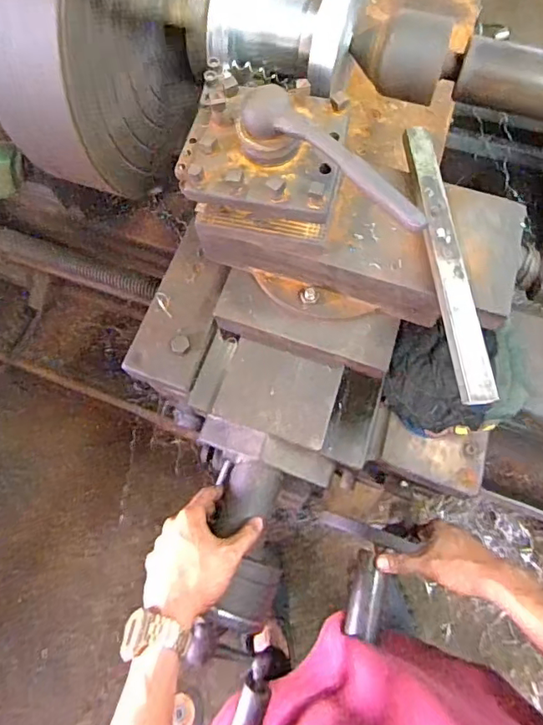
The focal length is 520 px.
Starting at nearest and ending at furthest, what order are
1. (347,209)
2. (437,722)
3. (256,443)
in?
1. (437,722)
2. (347,209)
3. (256,443)

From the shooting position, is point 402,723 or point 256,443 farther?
point 256,443

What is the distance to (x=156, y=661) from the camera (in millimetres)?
504

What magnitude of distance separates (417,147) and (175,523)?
461 millimetres

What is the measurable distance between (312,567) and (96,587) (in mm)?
507

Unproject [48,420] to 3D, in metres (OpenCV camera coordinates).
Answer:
(-0.570, 0.109, 1.419)

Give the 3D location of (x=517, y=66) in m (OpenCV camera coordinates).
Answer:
(0.261, -0.317, 0.489)

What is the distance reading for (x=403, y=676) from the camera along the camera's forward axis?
1.778 feet

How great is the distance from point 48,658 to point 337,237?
1.314 m

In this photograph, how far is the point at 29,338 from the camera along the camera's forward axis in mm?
1112

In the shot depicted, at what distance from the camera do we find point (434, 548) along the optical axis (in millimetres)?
661

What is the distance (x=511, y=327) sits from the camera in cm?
64.3

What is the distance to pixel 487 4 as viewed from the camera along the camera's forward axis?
180.1 centimetres

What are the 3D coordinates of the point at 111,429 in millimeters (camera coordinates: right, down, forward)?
(-401, 129, 1394)

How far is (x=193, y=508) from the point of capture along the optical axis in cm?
59.6

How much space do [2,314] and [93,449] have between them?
0.474 metres

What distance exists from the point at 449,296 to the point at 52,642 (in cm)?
134.1

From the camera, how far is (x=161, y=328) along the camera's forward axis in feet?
2.217

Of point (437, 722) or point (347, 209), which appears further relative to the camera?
point (347, 209)

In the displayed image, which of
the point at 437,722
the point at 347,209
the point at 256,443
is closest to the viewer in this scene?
the point at 437,722

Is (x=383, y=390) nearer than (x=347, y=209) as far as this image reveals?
No

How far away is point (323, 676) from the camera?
0.672 meters

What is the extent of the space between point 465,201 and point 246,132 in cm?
25.6
